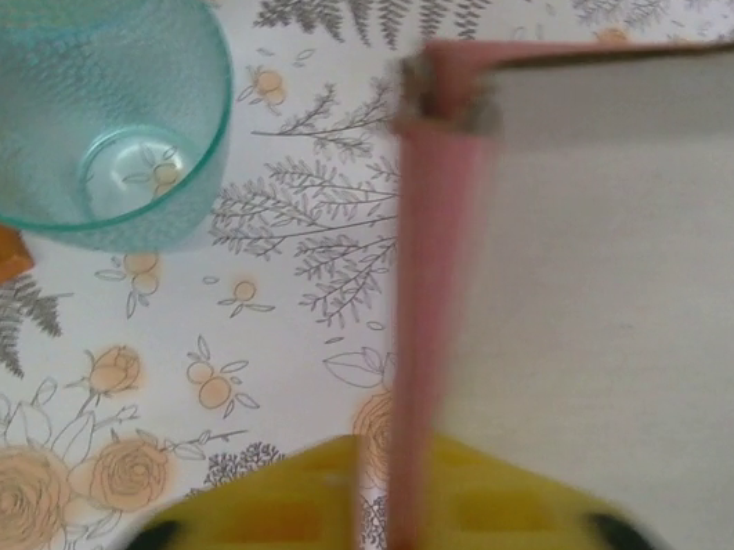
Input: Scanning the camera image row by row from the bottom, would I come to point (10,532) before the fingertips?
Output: Yes
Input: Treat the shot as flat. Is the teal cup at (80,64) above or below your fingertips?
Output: Above
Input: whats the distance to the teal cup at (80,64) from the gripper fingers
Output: Roughly 6.5 in
